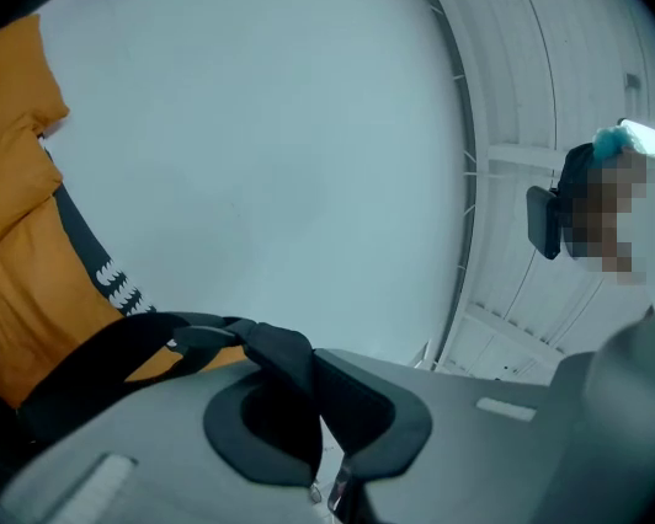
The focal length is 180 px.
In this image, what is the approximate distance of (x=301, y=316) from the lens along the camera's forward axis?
852 millimetres

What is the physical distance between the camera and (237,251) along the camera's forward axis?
578 millimetres

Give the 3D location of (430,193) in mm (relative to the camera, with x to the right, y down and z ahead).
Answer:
(719, -470, 1175)

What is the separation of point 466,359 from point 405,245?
3687 mm

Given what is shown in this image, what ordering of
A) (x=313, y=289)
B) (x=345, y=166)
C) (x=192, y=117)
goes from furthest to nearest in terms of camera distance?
(x=313, y=289) > (x=345, y=166) > (x=192, y=117)

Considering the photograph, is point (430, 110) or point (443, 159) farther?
point (443, 159)

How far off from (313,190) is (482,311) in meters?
2.986

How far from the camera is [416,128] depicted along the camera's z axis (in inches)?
35.36

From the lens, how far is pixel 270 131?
50.5 cm

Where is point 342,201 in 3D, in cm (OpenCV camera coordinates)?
(6.7, -25.8, 76.6)

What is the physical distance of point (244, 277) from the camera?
0.622 meters

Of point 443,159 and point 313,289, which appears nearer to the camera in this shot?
point 313,289

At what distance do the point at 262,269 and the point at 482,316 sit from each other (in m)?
3.036

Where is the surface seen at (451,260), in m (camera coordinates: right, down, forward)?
(1.364, -0.018, 1.870)

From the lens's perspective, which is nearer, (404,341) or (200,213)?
(200,213)

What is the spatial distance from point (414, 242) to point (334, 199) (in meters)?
0.773

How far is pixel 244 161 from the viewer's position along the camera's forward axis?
19.54 inches

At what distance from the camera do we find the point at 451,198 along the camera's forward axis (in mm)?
1420

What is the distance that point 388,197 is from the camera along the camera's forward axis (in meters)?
0.930

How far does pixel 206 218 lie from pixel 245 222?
125mm

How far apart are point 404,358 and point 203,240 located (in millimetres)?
2488

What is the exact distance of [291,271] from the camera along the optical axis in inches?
28.83

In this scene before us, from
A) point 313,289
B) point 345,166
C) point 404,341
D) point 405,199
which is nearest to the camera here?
point 345,166
